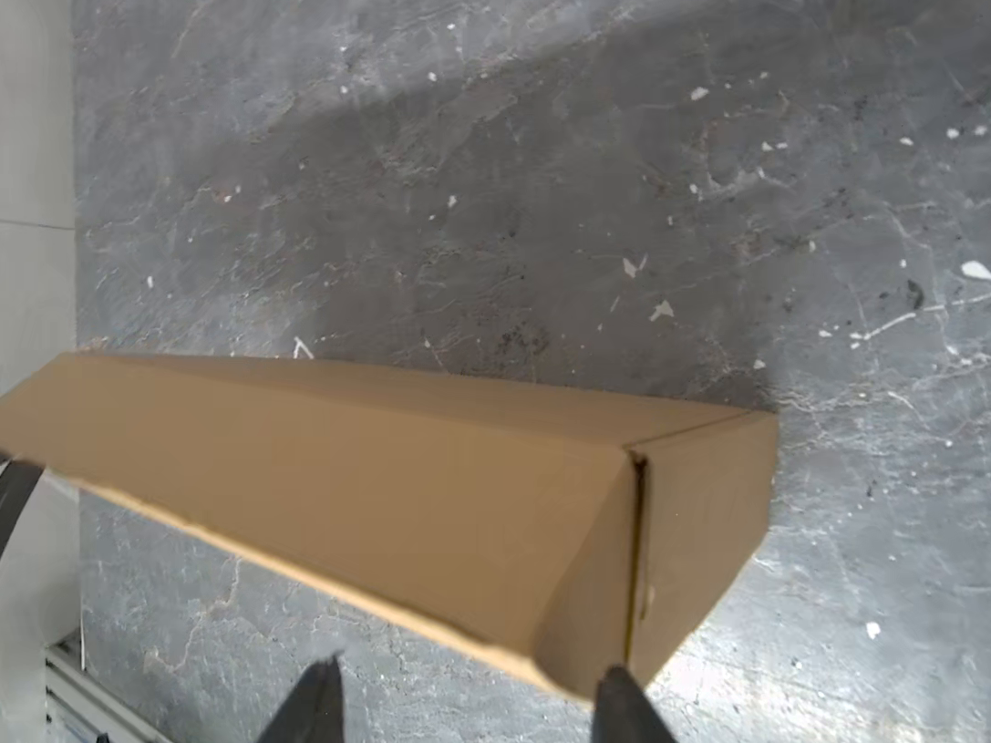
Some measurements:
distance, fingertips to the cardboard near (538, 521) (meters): 0.033
